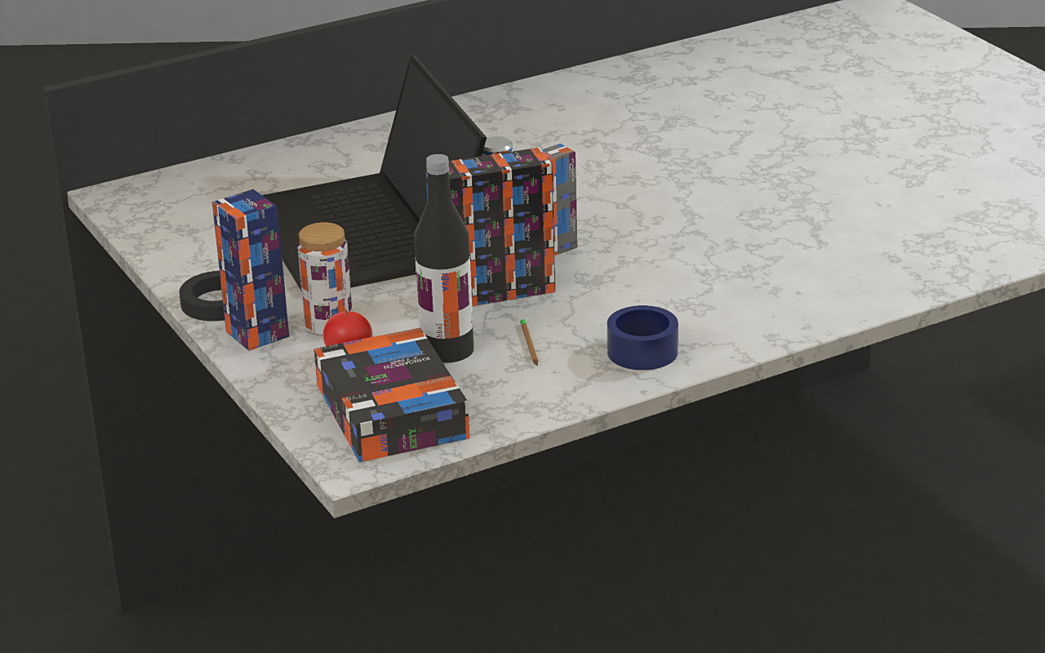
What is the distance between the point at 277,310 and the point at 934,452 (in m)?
1.755

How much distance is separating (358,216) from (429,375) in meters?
0.590

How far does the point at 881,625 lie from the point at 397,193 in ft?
3.918

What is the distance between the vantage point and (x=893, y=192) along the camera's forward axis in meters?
3.631

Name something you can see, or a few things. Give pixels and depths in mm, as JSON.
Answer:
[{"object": "jar", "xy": [323, 274], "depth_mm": 3226}, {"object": "laptop", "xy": [388, 193], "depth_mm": 3653}]

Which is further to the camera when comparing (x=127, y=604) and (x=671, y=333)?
(x=127, y=604)

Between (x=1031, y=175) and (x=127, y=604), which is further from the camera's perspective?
(x=127, y=604)

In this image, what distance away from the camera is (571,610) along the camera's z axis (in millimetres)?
4110

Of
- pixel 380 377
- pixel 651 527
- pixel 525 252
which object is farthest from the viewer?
pixel 651 527

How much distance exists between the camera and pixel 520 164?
326.9cm

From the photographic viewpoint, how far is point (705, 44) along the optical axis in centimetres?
417.9

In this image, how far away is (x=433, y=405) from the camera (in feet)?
9.826

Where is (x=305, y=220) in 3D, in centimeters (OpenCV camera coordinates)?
(-34.2, -16.7, 357.8)

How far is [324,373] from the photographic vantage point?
3.095 m

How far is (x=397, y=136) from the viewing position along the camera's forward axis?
366.3 centimetres

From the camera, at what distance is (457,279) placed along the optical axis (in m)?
3.147

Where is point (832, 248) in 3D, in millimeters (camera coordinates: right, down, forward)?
(474, -119, 3471)

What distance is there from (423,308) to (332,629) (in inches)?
42.86
